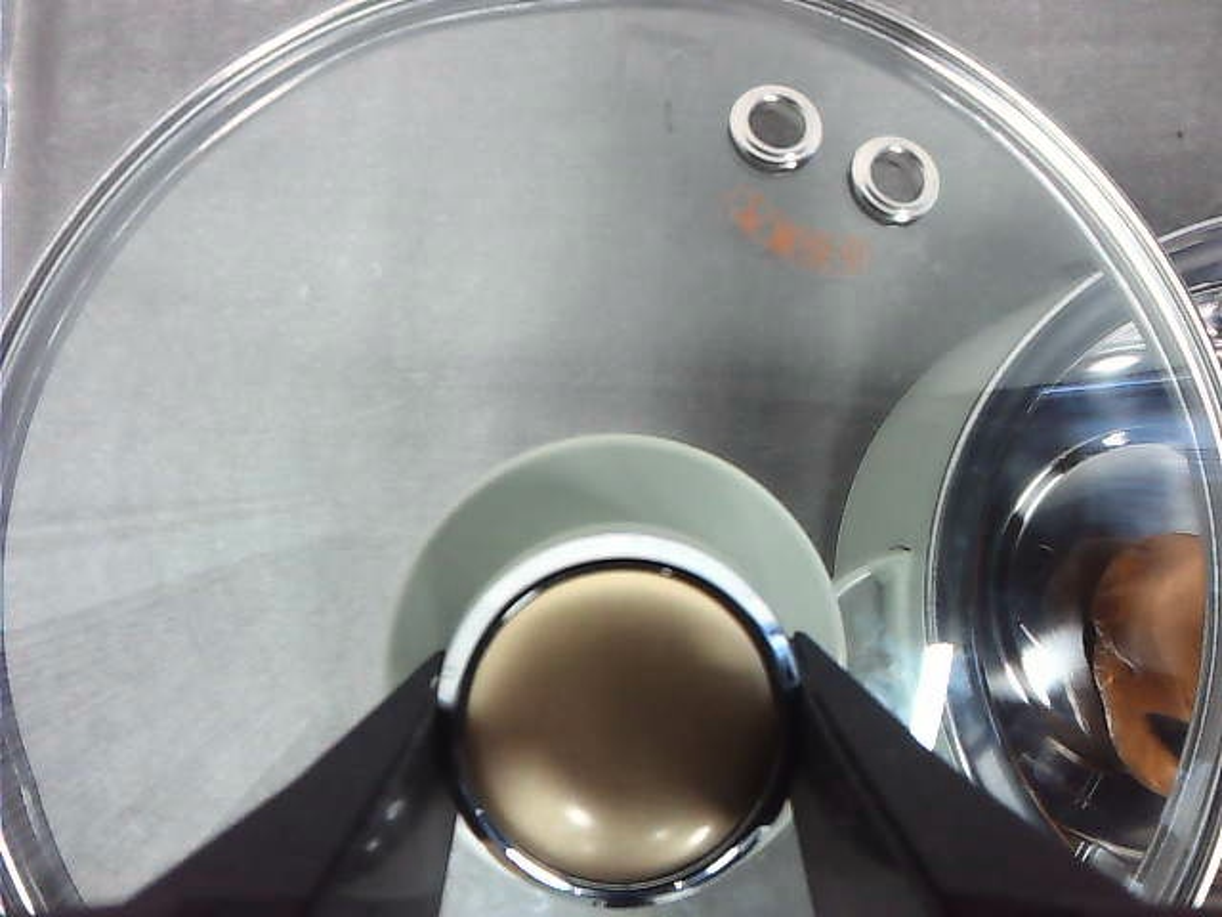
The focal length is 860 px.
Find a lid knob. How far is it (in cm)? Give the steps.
Position in the image: (623, 715)
Endpoints: (437, 703), (790, 734)
Size in the image = sqrt((790 - 437)^2 + (734 - 703)^2) = 354 px
True size ≈ 4.3 cm
Depth = focal length * true size / size in the image = 860 * 4.3 / 354 = 10.4 cm
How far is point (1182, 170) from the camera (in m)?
0.40
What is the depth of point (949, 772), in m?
0.09
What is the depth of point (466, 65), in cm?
43.3
